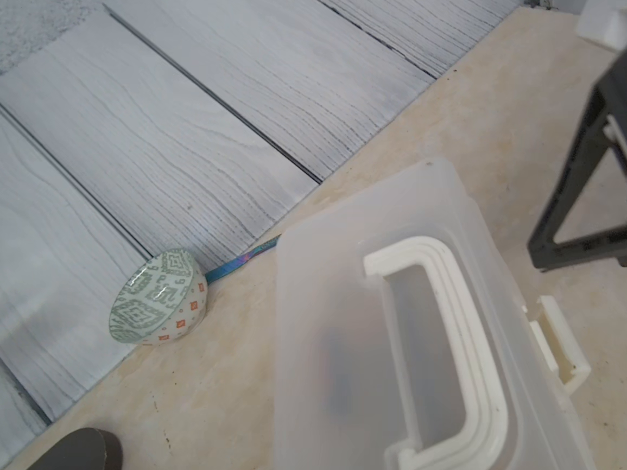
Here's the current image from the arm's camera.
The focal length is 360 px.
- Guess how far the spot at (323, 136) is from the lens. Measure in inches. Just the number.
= 20.5
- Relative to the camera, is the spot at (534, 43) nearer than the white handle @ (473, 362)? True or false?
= False.
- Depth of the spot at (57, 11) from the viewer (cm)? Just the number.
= 43.8
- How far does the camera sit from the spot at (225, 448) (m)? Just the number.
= 0.333
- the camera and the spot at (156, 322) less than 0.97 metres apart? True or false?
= True.
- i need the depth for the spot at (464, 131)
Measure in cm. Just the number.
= 42.0
